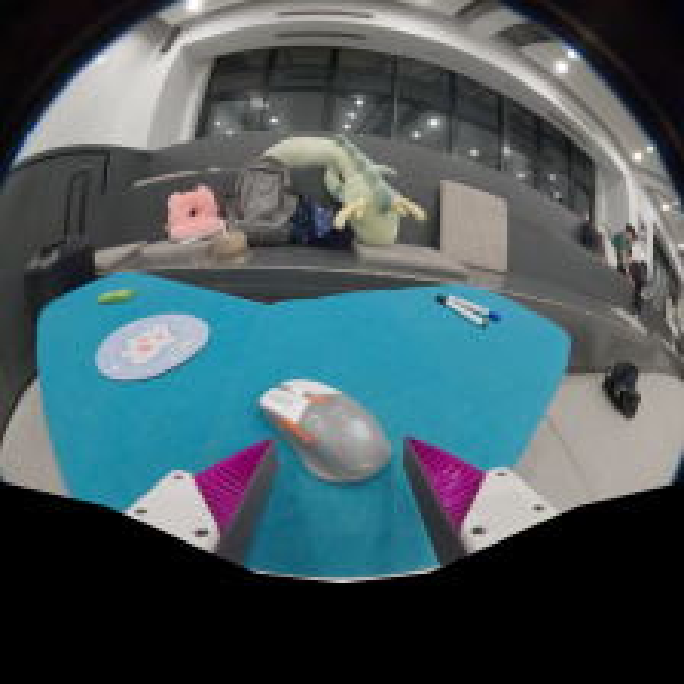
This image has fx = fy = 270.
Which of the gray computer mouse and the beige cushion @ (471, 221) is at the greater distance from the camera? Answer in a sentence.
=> The farther one is the beige cushion.
